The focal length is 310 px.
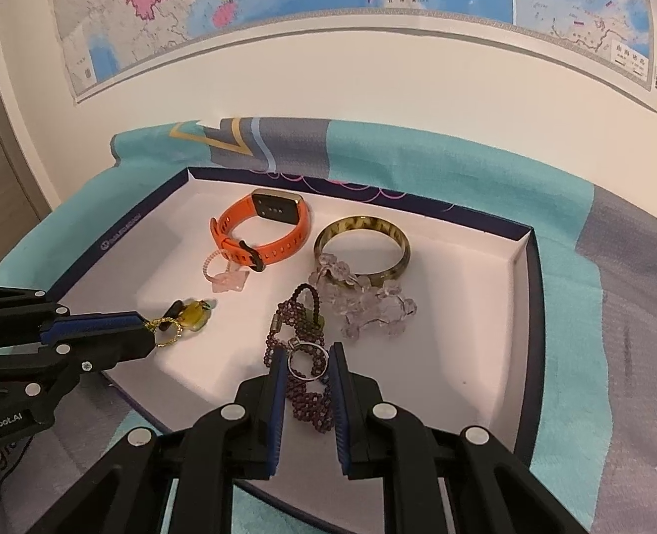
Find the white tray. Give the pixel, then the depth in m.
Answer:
(467, 333), 0.150 m

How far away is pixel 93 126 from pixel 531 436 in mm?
786

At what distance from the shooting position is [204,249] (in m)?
0.21

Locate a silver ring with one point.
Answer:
[303, 359]

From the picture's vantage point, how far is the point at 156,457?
58 millimetres

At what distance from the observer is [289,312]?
0.16 metres

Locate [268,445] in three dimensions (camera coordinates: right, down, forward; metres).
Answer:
(-0.015, 0.047, 0.068)

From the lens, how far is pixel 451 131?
0.23 meters

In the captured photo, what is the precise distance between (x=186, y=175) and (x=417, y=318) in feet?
0.79

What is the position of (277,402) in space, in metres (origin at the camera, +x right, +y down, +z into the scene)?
(-0.015, 0.041, 0.084)

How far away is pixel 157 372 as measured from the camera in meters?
0.14

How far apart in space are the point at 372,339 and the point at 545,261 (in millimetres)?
145

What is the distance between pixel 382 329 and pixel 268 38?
28.8 centimetres

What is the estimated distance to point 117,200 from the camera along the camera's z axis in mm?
309

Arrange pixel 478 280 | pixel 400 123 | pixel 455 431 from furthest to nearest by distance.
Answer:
1. pixel 400 123
2. pixel 478 280
3. pixel 455 431

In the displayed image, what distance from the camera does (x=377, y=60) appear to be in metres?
0.22

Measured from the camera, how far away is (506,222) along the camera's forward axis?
17.1 cm

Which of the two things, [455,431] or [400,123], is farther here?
[400,123]

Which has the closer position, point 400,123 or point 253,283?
point 253,283

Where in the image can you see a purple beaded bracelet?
(304,324)
